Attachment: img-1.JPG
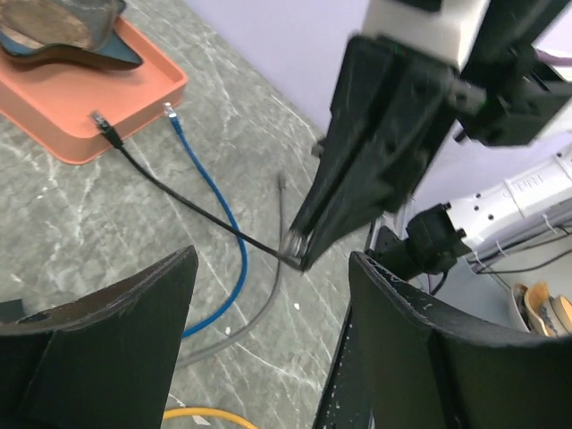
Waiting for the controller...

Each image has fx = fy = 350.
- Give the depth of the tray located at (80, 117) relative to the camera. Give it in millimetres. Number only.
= 391
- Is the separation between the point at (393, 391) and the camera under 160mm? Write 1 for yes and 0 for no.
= 1
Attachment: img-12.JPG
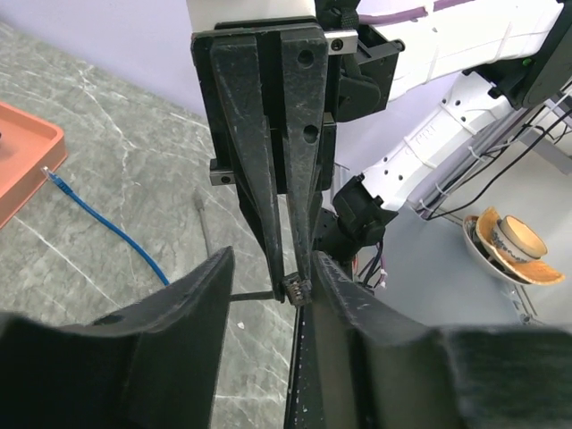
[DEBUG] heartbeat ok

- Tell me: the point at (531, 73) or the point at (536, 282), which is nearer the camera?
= point at (531, 73)
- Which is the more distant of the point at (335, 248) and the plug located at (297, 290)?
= point at (335, 248)
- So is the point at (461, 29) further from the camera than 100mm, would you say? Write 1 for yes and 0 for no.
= 1
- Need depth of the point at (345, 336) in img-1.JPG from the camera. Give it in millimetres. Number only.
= 466
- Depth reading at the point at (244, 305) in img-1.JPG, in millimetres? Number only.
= 400
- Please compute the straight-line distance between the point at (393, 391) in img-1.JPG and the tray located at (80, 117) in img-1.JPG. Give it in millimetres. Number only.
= 427
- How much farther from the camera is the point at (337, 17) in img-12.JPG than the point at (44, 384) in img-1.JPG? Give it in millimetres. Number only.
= 178
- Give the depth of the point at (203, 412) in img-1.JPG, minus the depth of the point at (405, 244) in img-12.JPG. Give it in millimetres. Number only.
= -414
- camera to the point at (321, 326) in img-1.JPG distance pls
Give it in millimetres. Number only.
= 451
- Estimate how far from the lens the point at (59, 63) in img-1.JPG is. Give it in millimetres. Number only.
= 411
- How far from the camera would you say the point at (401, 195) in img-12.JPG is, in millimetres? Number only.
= 480
